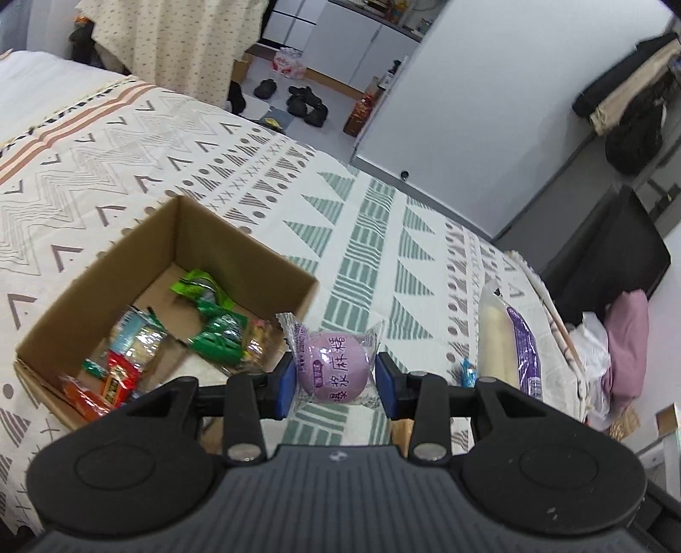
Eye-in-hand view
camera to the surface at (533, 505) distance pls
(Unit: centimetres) 3.8
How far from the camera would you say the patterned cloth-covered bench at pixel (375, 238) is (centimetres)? 49.4
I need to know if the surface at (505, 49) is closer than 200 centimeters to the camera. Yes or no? Yes.
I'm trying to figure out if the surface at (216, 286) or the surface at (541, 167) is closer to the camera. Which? surface at (216, 286)
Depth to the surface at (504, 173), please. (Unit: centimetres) 136.5
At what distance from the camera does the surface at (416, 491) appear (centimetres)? 4.8
